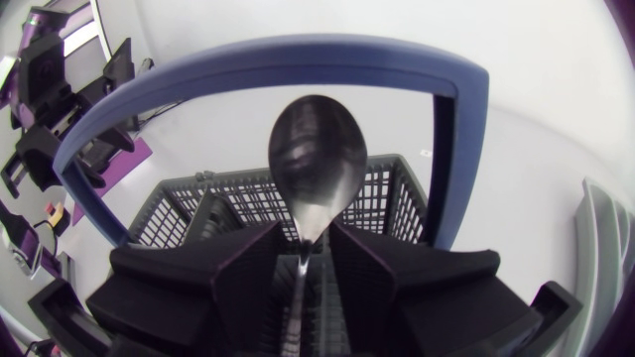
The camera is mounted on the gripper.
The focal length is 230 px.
What's the straight distance from the spot at (347, 25) over to the spot at (410, 34)?
1. 0.182 m 2. 0.288 m
-> 1
What distance separates the spot at (347, 25) from the camera?
1. 0.284 m 2. 0.535 m
-> 2
In the actual world, the spot at (212, 184) is how far from the spot at (250, 116)?
1. 0.195 m 2. 0.387 m
-> 2
From the spot at (182, 167), how far is the spot at (242, 104)?
1. 0.560 m 2. 0.280 m 3. 1.121 m 4. 0.140 m
-> 2
Is distance camera to the spot at (182, 167) smaller than 0.54 m?
1. Yes 2. No
-> 1
So how far away from us is the spot at (250, 116) in this picture?
1. 0.777 m 2. 0.544 m 3. 0.381 m 4. 0.266 m
-> 2
Work out whether the spot at (438, 16) or the spot at (410, 34) is the more distant one.
1. the spot at (410, 34) 2. the spot at (438, 16)
-> 1
